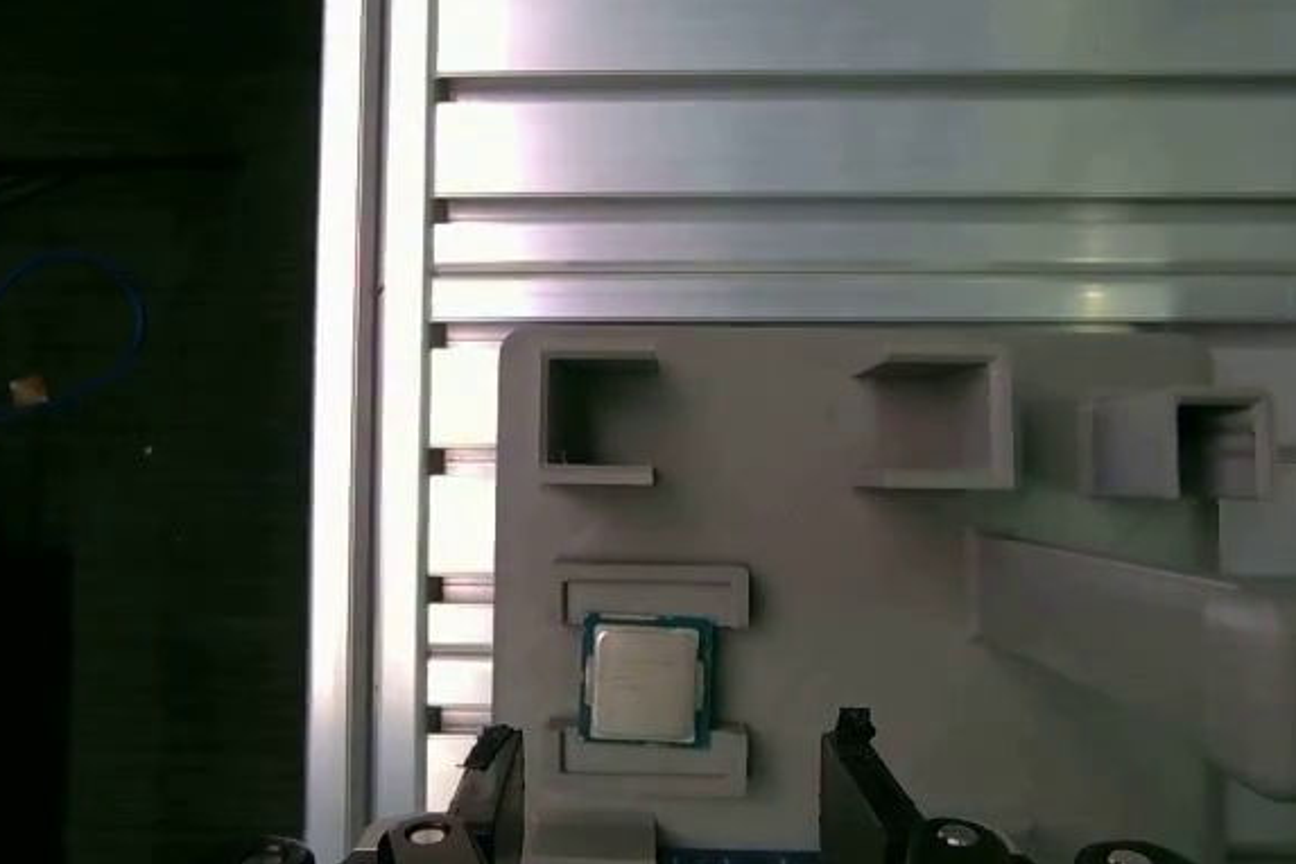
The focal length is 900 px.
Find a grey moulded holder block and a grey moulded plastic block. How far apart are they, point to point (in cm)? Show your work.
Grey moulded holder block: at (942, 401), depth ≈ 26.5 cm
Grey moulded plastic block: at (709, 593), depth ≈ 26.1 cm
Gap in the image plane ≈ 8.9 cm
Depth gap = 26.5 − 26.1 = 0.4 cm
Distance = √(gap in the image plane² + depth gap²) = √(8.9² + 0.4²) = 8.9 cm
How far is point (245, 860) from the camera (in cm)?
10.2
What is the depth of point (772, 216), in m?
0.286
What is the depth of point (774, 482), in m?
0.272
